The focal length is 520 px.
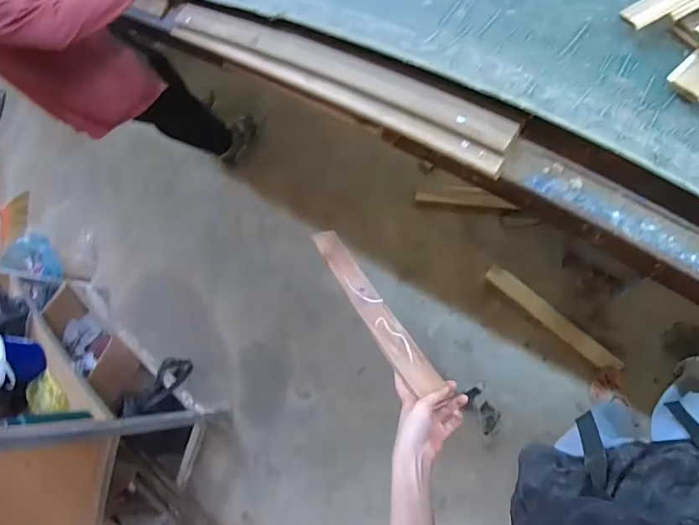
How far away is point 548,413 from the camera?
3.893 feet

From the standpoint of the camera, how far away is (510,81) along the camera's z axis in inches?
21.82

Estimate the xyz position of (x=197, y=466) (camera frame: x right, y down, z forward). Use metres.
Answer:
(-0.562, 0.664, 1.641)

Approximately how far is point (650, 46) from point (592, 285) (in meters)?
0.788

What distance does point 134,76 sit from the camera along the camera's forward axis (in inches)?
42.20

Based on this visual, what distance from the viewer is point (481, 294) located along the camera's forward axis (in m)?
1.310

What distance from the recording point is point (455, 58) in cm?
59.0

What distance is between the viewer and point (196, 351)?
66.83 inches

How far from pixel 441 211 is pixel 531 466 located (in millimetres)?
982

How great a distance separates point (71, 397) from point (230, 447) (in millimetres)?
566

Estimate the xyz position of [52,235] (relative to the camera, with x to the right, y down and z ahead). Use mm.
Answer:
(-1546, -150, 2319)

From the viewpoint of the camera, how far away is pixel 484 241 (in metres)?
1.317

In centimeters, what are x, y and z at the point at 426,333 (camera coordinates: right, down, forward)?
(20.5, 18.7, 136.5)

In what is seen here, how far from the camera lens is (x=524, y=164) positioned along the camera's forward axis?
1.897 ft

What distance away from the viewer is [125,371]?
1657mm

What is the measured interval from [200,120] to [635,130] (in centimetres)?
137.2
